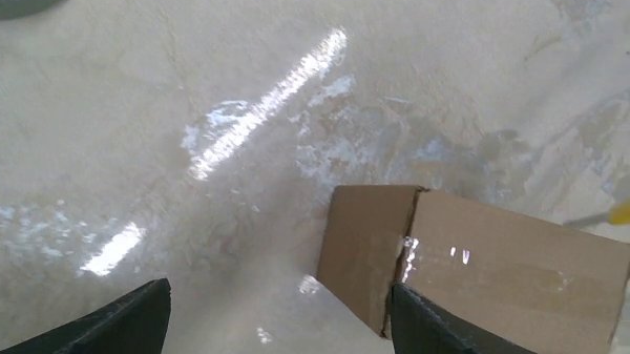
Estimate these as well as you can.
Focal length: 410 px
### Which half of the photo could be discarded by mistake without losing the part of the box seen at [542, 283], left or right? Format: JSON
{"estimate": "left"}

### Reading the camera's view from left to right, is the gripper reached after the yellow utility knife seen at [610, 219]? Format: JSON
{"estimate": "no"}

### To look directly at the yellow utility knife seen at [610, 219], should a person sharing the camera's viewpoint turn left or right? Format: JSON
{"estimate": "right"}

